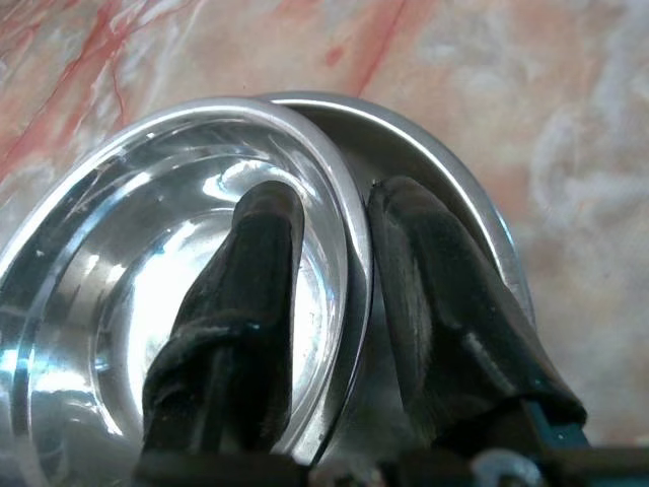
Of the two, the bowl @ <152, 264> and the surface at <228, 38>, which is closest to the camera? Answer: the bowl @ <152, 264>
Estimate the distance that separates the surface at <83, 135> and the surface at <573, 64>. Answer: 27.6 cm
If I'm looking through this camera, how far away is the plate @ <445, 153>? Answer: 12.8 cm
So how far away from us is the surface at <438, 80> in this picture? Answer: 17.9 cm
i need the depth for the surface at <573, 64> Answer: 16.0 cm
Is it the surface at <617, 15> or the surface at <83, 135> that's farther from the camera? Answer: the surface at <83, 135>
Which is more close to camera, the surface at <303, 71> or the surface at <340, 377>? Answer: the surface at <340, 377>
